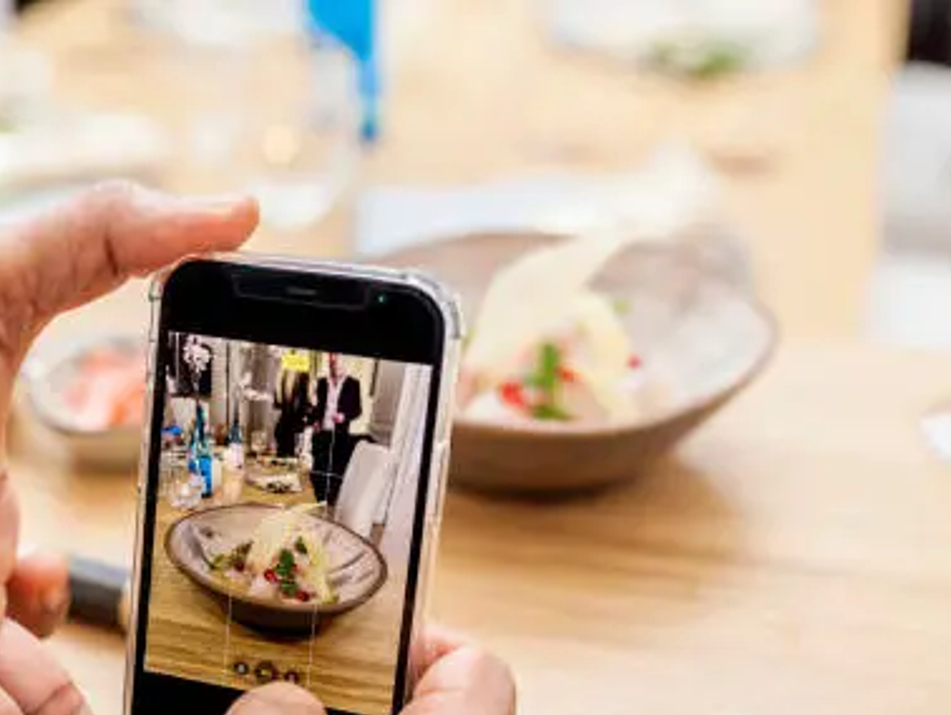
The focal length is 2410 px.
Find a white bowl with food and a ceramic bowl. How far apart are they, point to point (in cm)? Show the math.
White bowl with food: at (592, 353), depth ≈ 133.2 cm
Ceramic bowl: at (670, 346), depth ≈ 138.9 cm
Difference across the image ≈ 5.3 cm
Depth difference = 138.9 − 133.2 = 5.7 cm
Straight-line distance = √(difference across the image² + depth difference²) = √(5.3² + 5.7²) = 7.8 cm
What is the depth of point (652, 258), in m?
1.408
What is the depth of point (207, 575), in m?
1.070
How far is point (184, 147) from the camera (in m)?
1.867
